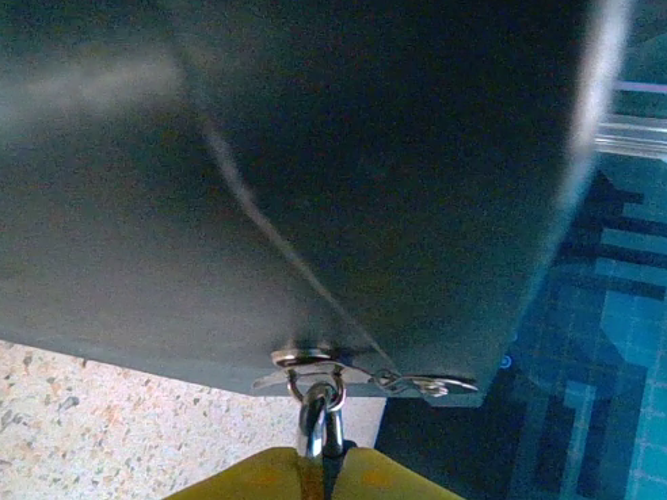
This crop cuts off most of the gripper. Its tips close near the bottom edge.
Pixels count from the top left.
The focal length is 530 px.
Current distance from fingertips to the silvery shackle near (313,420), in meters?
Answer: 0.02m
